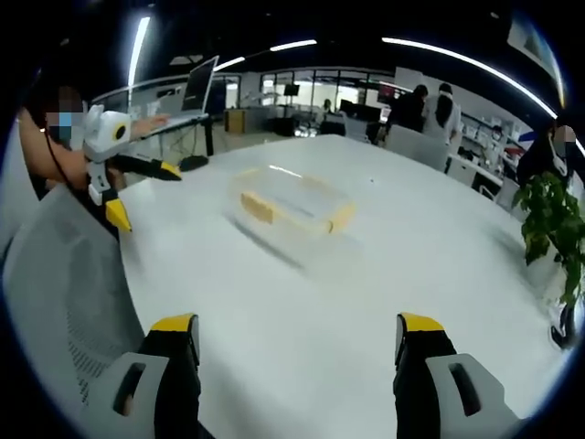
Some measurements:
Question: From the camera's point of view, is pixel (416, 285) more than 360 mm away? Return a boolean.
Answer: false

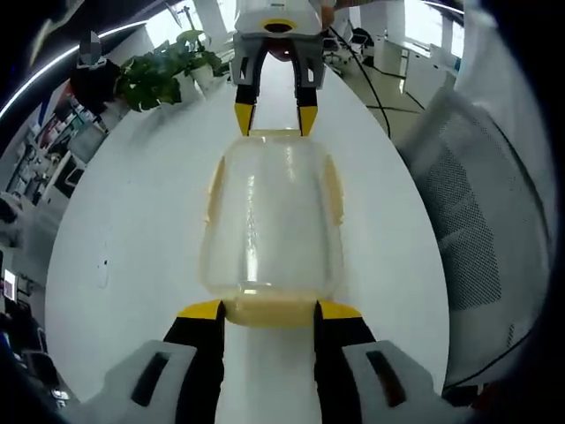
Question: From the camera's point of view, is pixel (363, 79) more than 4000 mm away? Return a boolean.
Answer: false

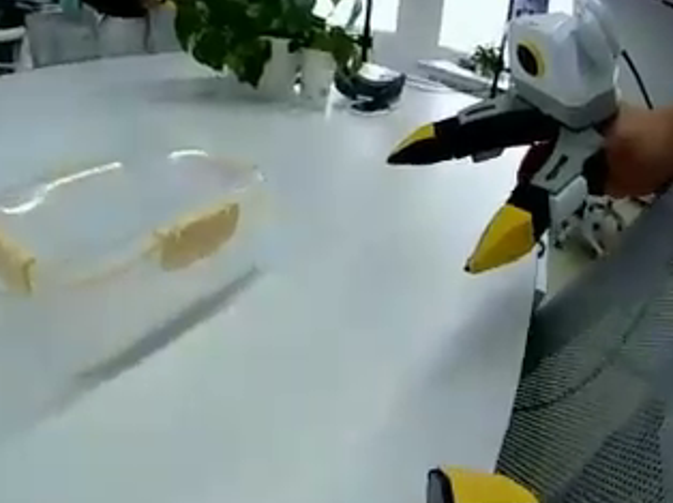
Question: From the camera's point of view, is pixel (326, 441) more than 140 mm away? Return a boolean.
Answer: true

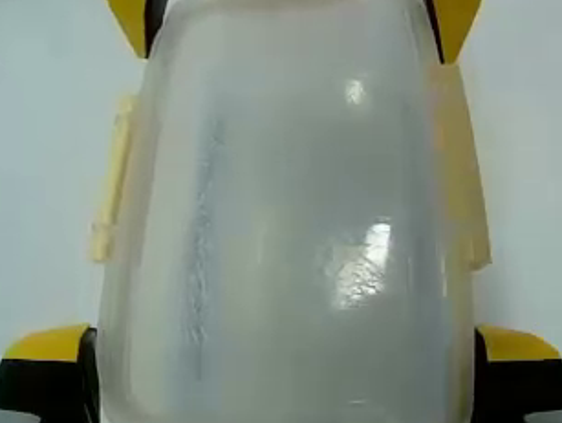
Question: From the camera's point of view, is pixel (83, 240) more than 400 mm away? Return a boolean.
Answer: false

